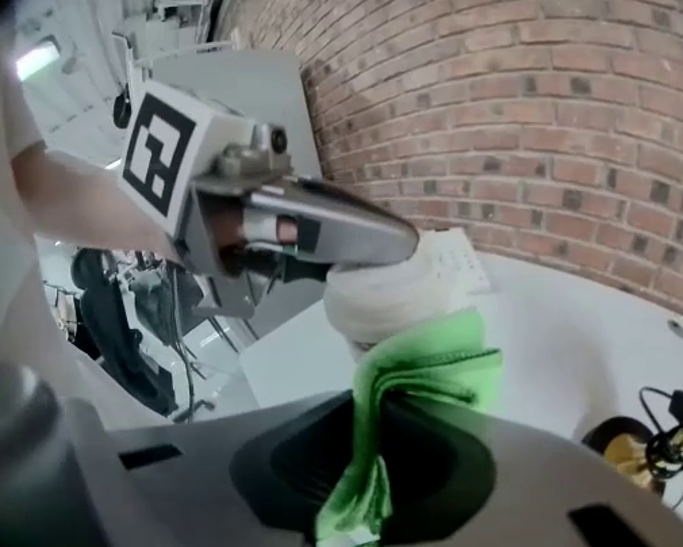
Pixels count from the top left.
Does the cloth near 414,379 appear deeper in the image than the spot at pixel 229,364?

No

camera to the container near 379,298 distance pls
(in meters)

0.106 m

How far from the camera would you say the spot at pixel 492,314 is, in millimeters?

288 mm

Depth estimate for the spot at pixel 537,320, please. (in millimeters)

243 mm

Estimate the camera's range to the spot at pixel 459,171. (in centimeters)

44.7 cm

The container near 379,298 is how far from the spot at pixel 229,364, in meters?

1.775 m

